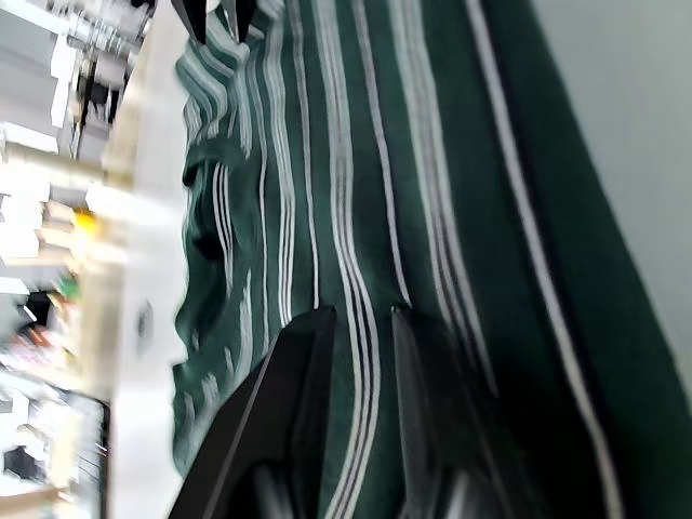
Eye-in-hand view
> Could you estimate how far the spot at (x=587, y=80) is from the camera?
7.8 centimetres.
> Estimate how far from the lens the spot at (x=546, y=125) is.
8.2 centimetres.
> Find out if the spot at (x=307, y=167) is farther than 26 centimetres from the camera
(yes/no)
No.
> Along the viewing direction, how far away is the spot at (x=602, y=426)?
6.2 centimetres.
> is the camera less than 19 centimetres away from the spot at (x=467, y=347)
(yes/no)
Yes.
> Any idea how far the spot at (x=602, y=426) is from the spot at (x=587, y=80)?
7.8 centimetres.
